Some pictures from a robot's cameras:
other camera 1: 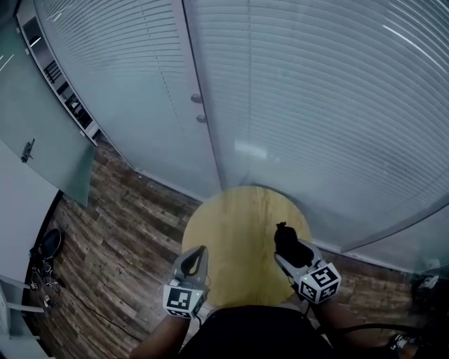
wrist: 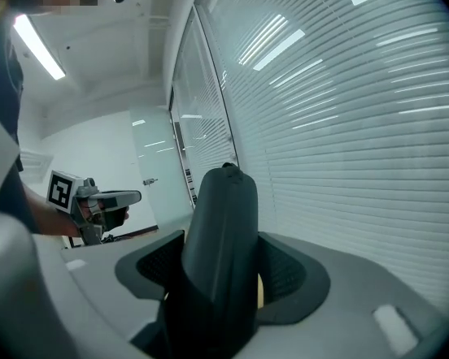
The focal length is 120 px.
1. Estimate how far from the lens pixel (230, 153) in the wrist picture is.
24.3 inches
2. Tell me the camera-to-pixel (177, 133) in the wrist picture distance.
74.7 inches
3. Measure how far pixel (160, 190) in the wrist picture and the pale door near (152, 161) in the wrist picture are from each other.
18.8 inches
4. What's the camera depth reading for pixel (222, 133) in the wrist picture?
24.8 inches
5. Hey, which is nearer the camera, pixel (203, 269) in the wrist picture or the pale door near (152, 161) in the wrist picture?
pixel (203, 269) in the wrist picture
